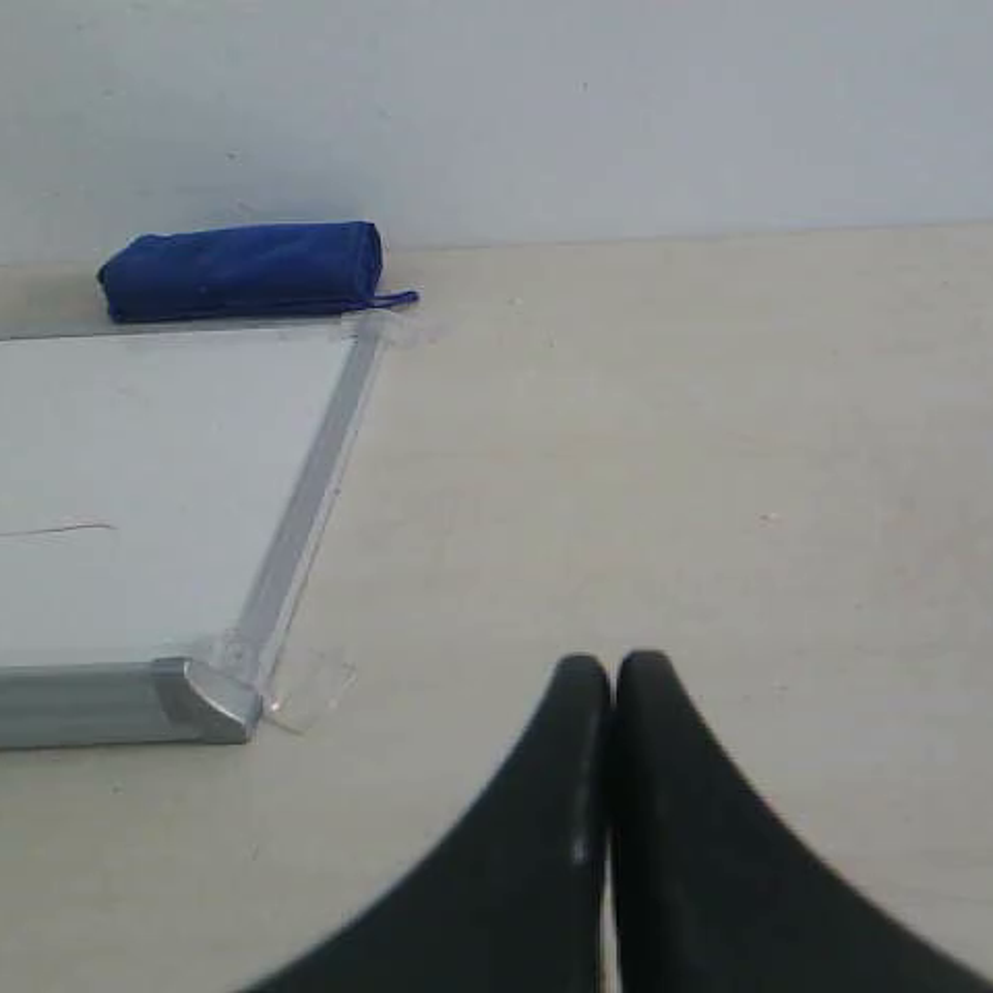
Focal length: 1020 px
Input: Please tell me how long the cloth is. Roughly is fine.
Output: 16 cm
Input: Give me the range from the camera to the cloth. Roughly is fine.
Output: 57 cm
